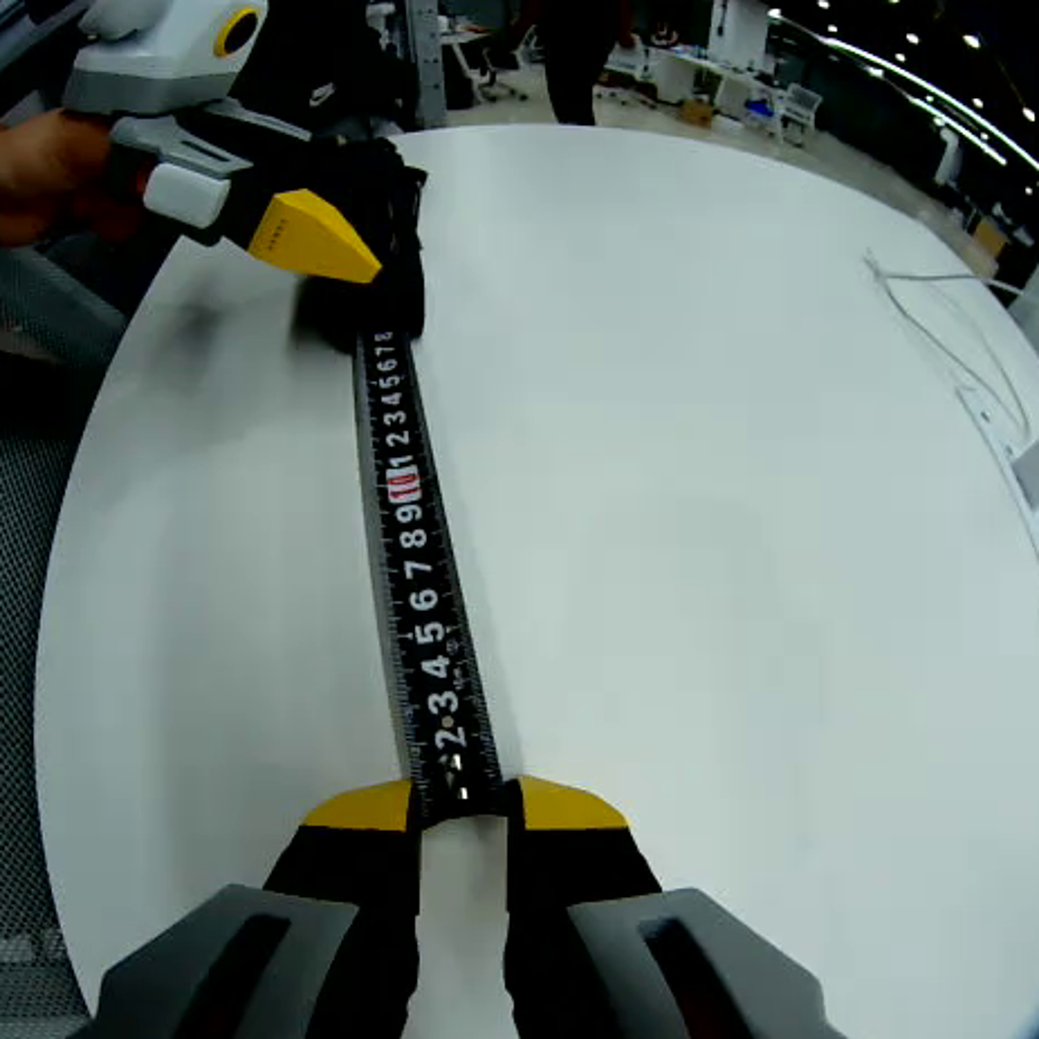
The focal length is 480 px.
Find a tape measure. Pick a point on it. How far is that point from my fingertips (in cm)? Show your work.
Where the fingertips would meet: pixel (480, 761), depth ≈ 12.5 cm
Tape measure: pixel (438, 696), depth ≈ 11.4 cm
Ahead = object depth − fingertip depth = 11.4 − 12.5 = -1.1 cm
Right of the fingertips ≈ -1.1 cm
Down from the fingertips ≈ -2.4 cm
Distance = √(ahead² + right² + down²) = √((-1.1)² + (-1.1)² + (-2.4)²) = 2.9 cm
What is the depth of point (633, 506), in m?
0.161
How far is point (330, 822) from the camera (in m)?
0.079
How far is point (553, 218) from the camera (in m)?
0.246
